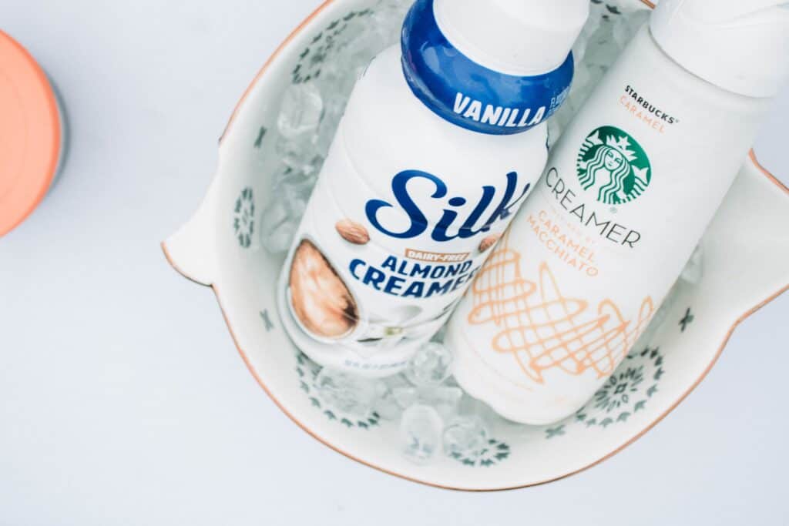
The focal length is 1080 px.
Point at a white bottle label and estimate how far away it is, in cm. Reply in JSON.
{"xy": [600, 236], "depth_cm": 41.1}
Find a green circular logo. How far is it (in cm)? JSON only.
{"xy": [613, 165], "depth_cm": 40.4}
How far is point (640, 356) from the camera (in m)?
0.463
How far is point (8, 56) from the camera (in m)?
0.473
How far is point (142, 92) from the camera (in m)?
0.492
